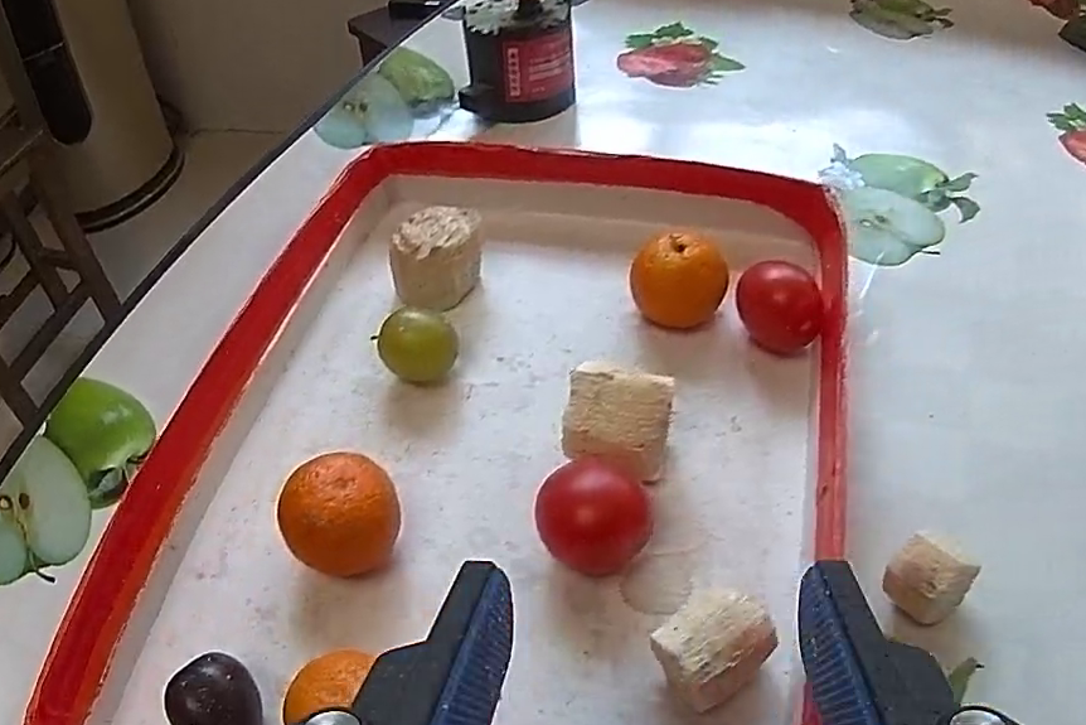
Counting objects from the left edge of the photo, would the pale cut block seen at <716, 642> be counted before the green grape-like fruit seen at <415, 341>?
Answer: no
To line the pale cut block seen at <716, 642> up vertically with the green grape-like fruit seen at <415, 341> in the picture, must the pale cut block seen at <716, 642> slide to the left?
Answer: yes
